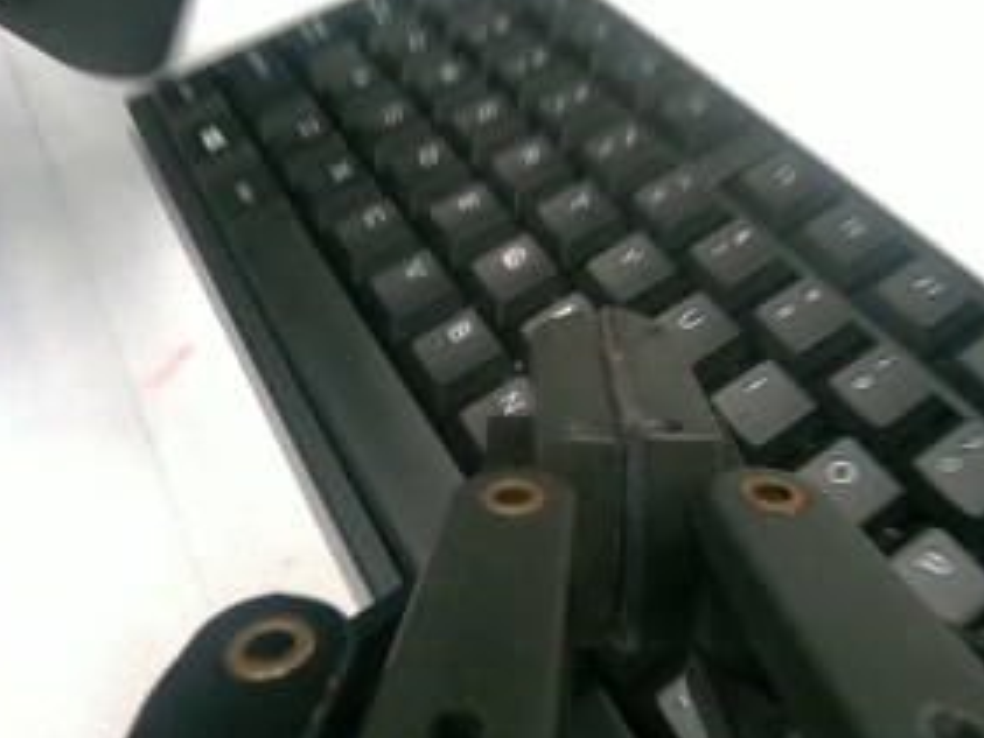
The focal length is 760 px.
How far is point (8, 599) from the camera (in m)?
0.144
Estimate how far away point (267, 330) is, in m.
0.160
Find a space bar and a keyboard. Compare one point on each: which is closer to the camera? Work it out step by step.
Space bar: at (390, 452), depth ≈ 13.7 cm
Keyboard: at (453, 166), depth ≈ 17.4 cm
Depths: 13.7 < 17.4
Closer: space bar
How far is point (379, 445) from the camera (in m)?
0.138
